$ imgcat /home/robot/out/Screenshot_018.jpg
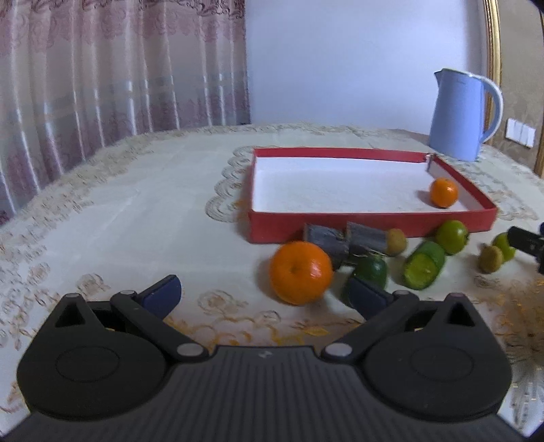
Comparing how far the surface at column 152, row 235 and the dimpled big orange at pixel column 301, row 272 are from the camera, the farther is the surface at column 152, row 235.
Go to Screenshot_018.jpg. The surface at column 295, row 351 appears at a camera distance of 6 centimeters.
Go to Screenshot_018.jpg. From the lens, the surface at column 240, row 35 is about 111 centimeters away.
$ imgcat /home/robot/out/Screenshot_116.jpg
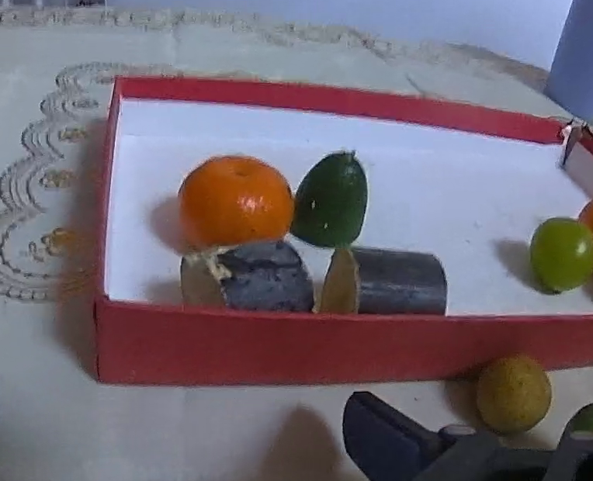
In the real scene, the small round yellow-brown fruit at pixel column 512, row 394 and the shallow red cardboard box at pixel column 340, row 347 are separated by 6 centimeters, point to point.
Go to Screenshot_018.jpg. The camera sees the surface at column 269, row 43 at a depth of 110 centimeters.
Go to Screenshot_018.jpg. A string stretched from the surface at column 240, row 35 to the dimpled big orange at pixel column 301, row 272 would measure 140 centimeters.
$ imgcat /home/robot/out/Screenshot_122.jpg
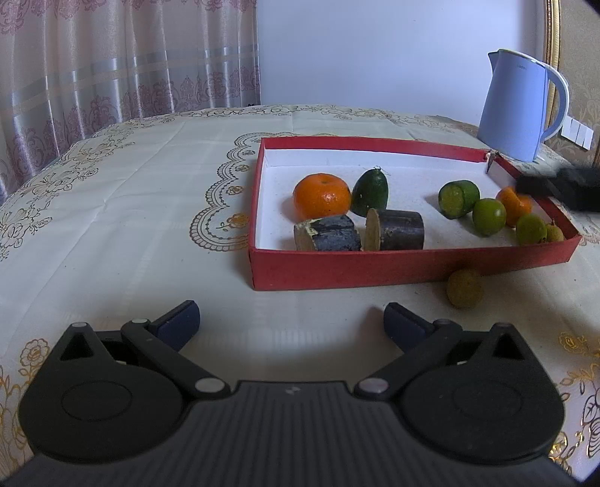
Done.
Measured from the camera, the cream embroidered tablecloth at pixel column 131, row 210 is 24 centimeters away.
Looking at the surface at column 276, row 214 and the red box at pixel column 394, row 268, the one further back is the surface at column 276, row 214.
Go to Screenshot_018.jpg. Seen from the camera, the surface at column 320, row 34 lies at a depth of 99 centimeters.
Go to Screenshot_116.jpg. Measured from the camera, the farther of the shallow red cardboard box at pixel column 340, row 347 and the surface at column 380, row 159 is the surface at column 380, row 159.
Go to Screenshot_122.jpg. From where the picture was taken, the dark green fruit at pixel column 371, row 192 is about 21 centimeters away.
